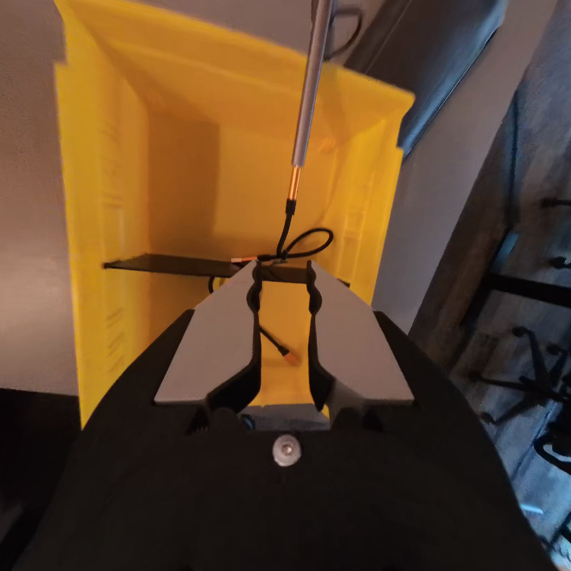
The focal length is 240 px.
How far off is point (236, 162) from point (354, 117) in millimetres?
117

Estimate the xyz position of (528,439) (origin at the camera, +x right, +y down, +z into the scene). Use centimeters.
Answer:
(182.4, 115.4, 179.9)

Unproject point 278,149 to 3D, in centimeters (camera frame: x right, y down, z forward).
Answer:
(-0.7, -14.2, 24.9)

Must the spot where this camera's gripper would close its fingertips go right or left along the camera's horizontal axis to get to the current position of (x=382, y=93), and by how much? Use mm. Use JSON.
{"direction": "right", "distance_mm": 67}

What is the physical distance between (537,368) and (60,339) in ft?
6.861

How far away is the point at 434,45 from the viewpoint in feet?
0.813

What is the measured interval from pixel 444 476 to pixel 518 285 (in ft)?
5.145

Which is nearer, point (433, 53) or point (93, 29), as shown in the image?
point (93, 29)

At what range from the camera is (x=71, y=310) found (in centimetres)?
24.6

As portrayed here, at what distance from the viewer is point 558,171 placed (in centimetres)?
125.1

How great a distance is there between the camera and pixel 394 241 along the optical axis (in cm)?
30.9

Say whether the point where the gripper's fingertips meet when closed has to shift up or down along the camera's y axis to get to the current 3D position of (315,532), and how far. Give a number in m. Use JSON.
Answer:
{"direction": "down", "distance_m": 0.055}

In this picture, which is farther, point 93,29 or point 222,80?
point 222,80

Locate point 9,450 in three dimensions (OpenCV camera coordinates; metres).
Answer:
(-0.429, 0.257, 0.373)

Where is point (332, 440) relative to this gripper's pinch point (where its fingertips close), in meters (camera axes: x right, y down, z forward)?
(0.011, 0.048, -0.101)

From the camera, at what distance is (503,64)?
11.07 inches

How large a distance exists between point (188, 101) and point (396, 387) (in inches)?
9.86

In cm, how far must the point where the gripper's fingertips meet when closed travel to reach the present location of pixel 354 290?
9.1

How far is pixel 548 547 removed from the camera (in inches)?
86.68

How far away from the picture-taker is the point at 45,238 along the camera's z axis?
0.743 ft

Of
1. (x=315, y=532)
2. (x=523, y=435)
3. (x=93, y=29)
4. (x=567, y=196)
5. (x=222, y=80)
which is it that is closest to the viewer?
(x=315, y=532)

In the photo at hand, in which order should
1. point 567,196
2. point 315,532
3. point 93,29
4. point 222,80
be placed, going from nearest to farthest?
1. point 315,532
2. point 93,29
3. point 222,80
4. point 567,196

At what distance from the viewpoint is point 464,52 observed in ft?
0.844

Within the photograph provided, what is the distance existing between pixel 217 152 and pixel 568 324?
237.4 centimetres

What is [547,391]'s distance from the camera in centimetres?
134.2

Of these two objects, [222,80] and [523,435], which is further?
[523,435]
